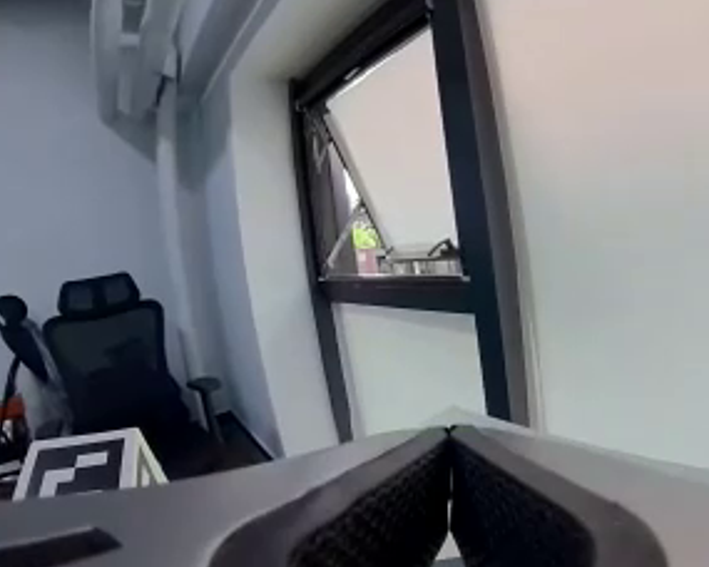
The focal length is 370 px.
The office chair seen at 110,336 sits 5.1 feet from the camera.
The distance from the camera to point 197,100 is 6.5 feet.
In camera coordinates, point 130,404 has a depth of 4.8 feet.
A string stretched from point 633,138 to the office chair seen at 110,336 would measure 6.3 feet.
